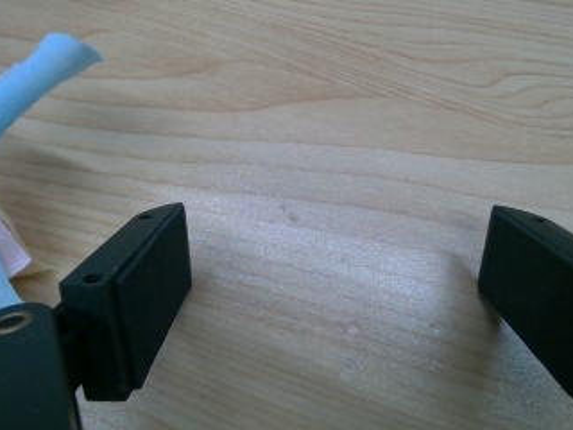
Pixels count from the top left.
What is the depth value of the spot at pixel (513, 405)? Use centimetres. The camera is 8.5 cm from the spot at pixel (513, 405).
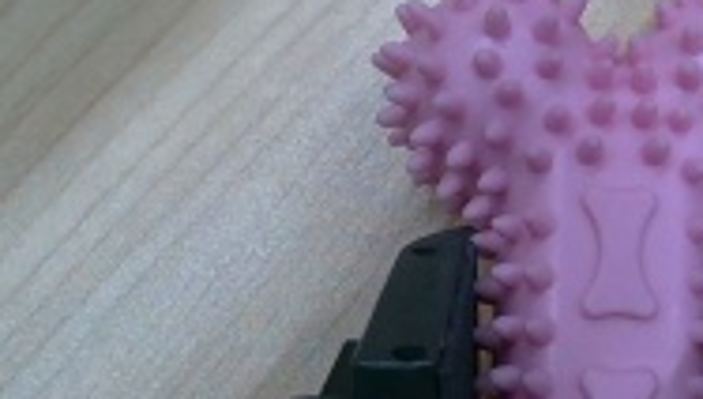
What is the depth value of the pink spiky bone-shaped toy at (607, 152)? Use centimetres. The camera is 7.8 cm from the pink spiky bone-shaped toy at (607, 152).
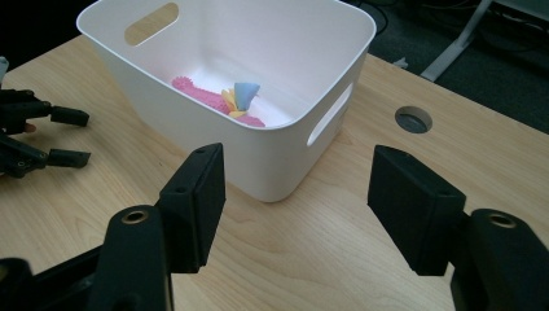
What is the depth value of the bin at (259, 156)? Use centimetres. The camera is 22.6 cm from the bin at (259, 156).
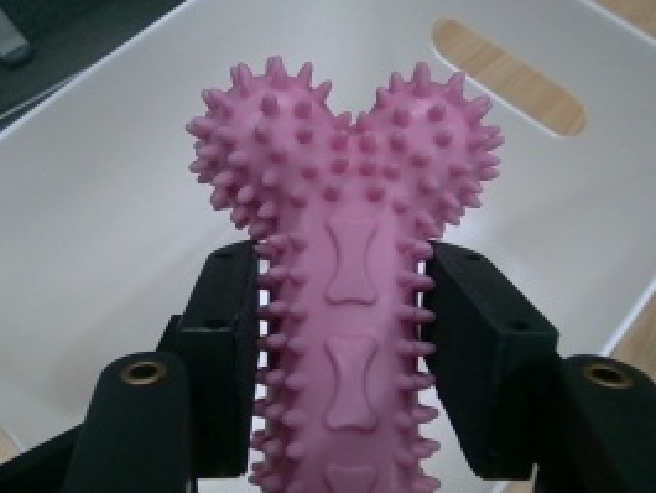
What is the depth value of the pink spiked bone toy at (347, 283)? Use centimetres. The camera is 7.8 cm from the pink spiked bone toy at (347, 283).
